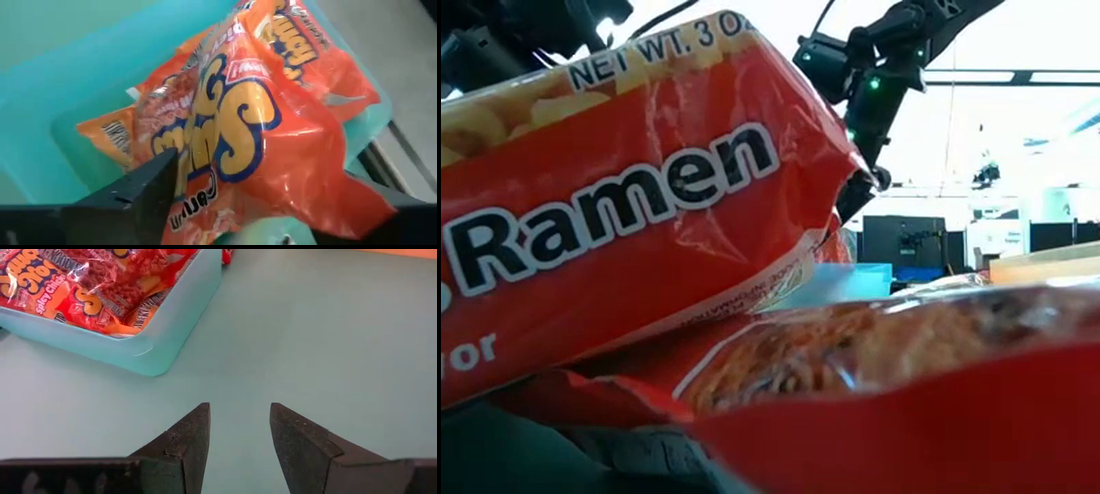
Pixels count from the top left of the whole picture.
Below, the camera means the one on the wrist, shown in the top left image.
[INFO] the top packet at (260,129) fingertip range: 43mm
